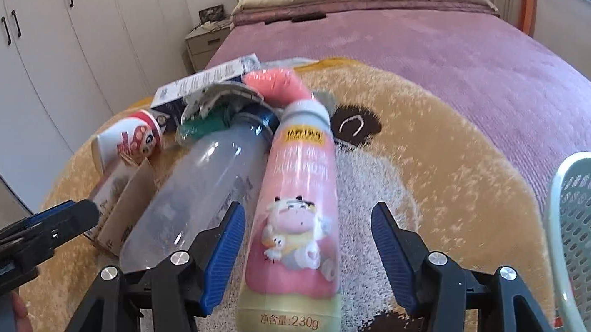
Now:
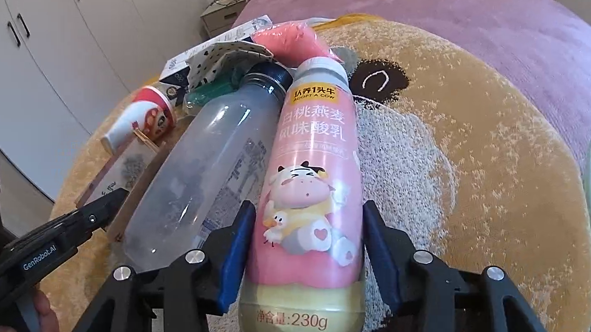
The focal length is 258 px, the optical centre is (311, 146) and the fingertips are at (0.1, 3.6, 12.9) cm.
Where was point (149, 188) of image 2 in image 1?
[145, 213]
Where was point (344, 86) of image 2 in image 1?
[327, 129]
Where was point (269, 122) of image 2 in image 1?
[256, 160]
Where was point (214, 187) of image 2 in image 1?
[206, 216]
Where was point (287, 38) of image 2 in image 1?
[276, 82]
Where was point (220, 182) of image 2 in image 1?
[212, 212]
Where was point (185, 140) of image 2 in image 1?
[179, 171]
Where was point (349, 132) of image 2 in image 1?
[331, 172]
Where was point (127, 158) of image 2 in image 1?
[116, 179]
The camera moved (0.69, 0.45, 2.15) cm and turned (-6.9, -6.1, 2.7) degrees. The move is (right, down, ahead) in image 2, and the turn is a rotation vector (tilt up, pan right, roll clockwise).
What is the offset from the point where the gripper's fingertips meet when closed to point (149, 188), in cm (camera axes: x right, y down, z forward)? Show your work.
Match in image 1: (145, 213)
Lens distortion: too large to triangulate
Estimated depth ≈ 11.7 cm
Right of the camera ≈ -8.6 cm
Down from the camera ≈ 2.2 cm
From the fingertips = (right, down, depth) − fingertips = (-8.6, 2.2, 11.7) − (0.1, 3.6, 12.9) = (-8.7, -1.4, -1.2) cm
Is that point where the fingertips would close? no
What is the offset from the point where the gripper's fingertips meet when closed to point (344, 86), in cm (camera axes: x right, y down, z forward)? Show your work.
Match in image 1: (327, 129)
Lens distortion: too large to triangulate
Estimated depth ≈ 16.2 cm
Right of the camera = (x − centre x) × depth ÷ focal length = (344 − 311) × 16.2 ÷ 258 = 2.1 cm
Down from the camera = (y − centre y) × depth ÷ focal length = (86 − 146) × 16.2 ÷ 258 = -3.8 cm
From the fingertips = (right, down, depth) − fingertips = (2.1, -3.8, 16.2) − (0.1, 3.6, 12.9) = (2.0, -7.4, 3.3) cm
Is that point where the fingertips would close? no
